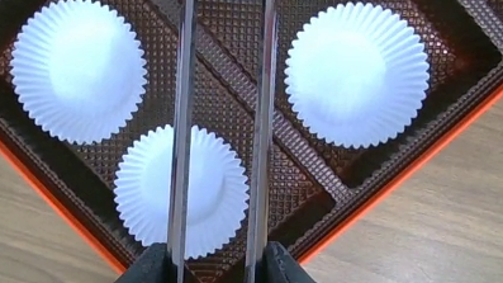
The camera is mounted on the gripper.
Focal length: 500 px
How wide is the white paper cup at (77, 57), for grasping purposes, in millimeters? About 71 mm across.
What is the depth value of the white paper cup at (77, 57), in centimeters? I'd estimate 25.2 cm.
